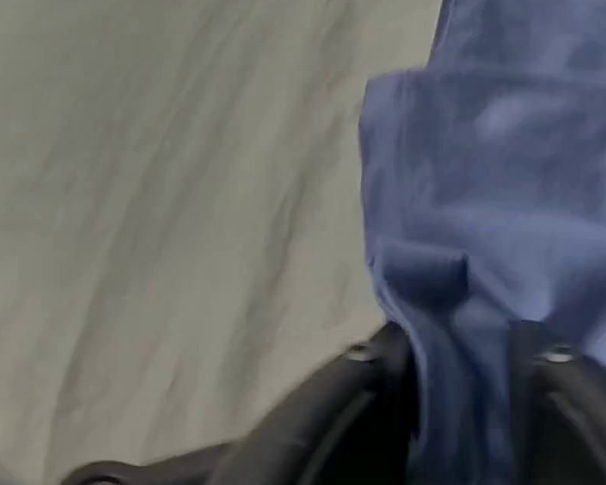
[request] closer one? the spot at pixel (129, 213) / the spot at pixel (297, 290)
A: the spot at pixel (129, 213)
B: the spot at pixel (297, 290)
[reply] B
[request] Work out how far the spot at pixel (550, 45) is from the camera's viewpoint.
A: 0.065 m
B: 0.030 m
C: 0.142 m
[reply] C
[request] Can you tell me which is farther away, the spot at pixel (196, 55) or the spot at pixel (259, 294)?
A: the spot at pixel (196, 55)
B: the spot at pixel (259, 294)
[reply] A
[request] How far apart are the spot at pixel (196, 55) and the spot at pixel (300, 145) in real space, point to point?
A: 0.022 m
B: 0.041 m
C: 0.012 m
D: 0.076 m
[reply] D
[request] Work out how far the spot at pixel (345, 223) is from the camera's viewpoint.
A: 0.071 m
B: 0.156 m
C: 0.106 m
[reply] B
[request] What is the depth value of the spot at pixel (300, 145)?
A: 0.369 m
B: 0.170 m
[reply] B
